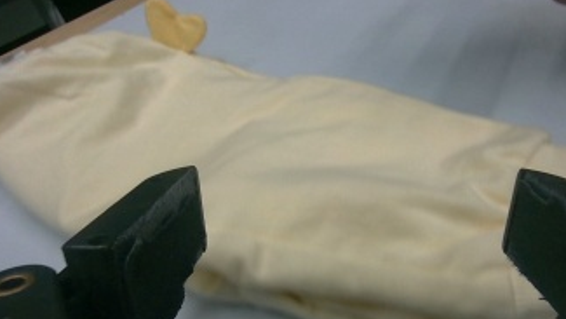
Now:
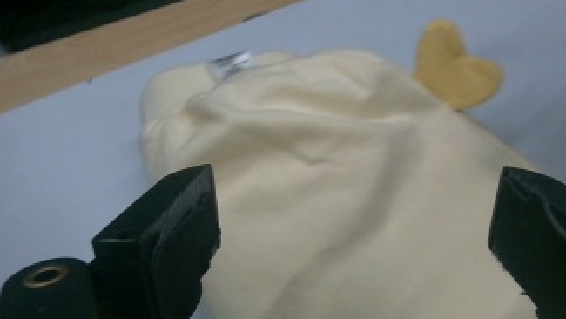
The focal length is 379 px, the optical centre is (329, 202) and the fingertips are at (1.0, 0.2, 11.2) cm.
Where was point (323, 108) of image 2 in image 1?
[74, 66]
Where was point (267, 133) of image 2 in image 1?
[29, 85]
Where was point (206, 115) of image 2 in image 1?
out of view
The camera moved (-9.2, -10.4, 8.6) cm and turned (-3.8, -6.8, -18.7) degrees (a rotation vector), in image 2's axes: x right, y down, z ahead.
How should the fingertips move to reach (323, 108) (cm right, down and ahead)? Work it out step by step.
Same point in image 1: (74, 66)
Lens distortion: small
Corrected for the turn = (74, 66) rotated by (3.8, 6.8, 18.7) degrees = (185, -19)
Disparity in x = 185 − 323 = -138 px
Pixels from centre = 185 − 329 = -144 px
Depth = (focal length × move right − pixels from centre × move ahead) / disparity = (379 × (-9.2) − (-144) × 8.6) / (-138) = (-3486.8 − (-1238.4)) / (-138) = -2248.4 / (-138) = 16.3 cm
Right of the camera = (x − centre x) × depth / focal length = (323 − 329) × 16.3 / 379 = -0.3 cm
Down from the camera = (y − centre y) × depth / focal length = (108 − 202) × 16.3 / 379 = -4.0 cm
Offset = (right, down, depth) − fingertips = (-0.3, -4.0, 16.3) − (1.0, 0.2, 11.2) = (-1.3, -4.2, 5.1) cm
Is that point where the fingertips would close? no
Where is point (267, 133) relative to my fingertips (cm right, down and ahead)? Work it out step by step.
Same point in image 1: (29, 85)
Lens distortion: small
Corrected for the turn = (29, 85) rotated by (3.8, 6.8, 18.7) degrees = (141, -13)
Disparity in y = -13 − 133 = -146 px
Pixels from centre = -13 − 202 = -215 px
Depth = (focal length × move down − pixels from centre × move ahead) / disparity = (379 × (-10.4) − (-215) × 8.6) / (-146) = (-3941.6 − (-1849)) / (-146) = -2092.6 / (-146) = 14.3 cm
Right of the camera = (x − centre x) × depth / focal length = (267 − 329) × 14.3 / 379 = -2.3 cm
Down from the camera = (y − centre y) × depth / focal length = (133 − 202) × 14.3 / 379 = -2.6 cm
Offset = (right, down, depth) − fingertips = (-2.3, -2.6, 14.3) − (1.0, 0.2, 11.2) = (-3.3, -2.8, 3.1) cm
Is that point where the fingertips would close? no
